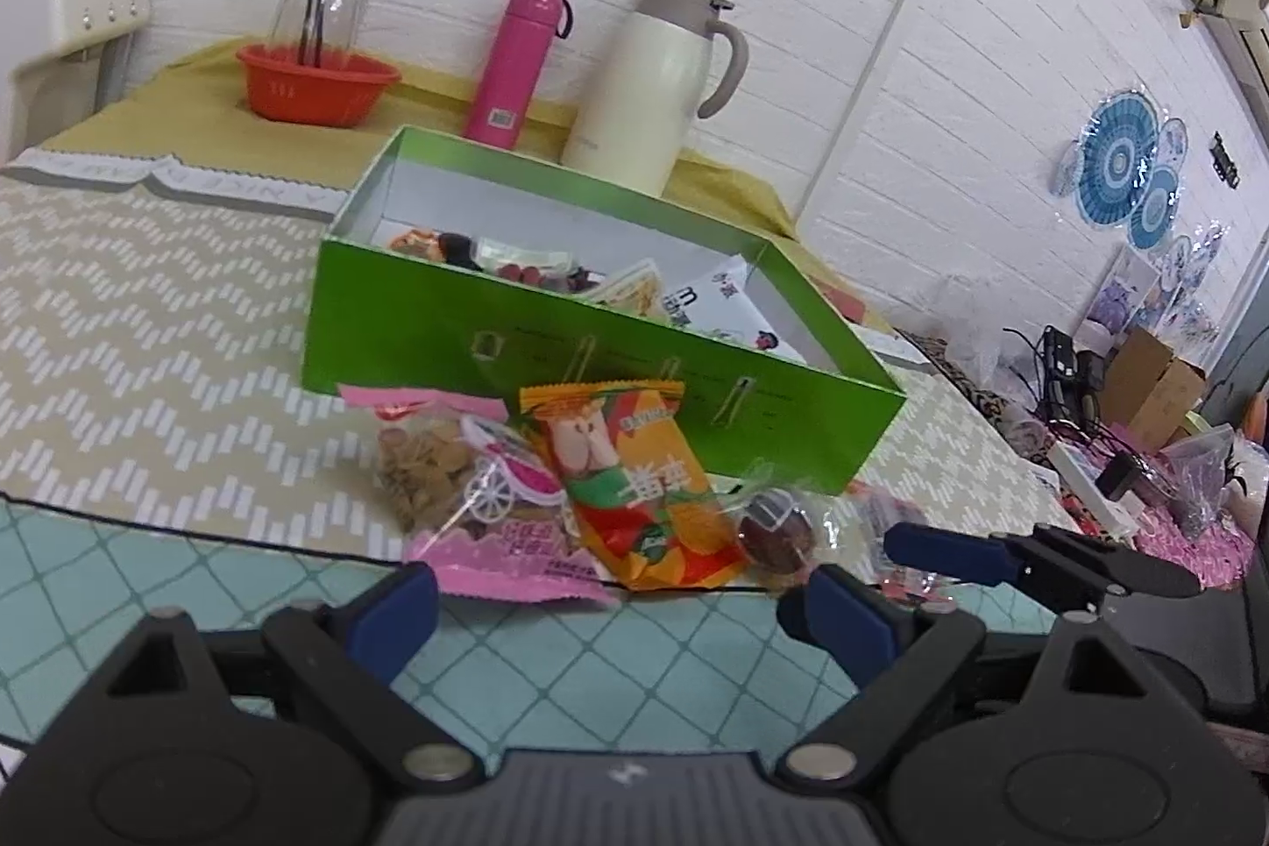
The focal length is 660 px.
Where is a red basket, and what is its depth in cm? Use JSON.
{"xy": [315, 81], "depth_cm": 50.6}
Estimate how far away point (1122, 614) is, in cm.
16.3
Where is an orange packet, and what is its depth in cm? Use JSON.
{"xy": [640, 488], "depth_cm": 25.4}
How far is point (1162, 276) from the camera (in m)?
1.258
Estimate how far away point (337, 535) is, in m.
0.201
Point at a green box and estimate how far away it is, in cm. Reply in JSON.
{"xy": [526, 348], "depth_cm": 25.7}
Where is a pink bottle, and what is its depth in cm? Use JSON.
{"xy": [517, 67], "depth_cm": 64.9}
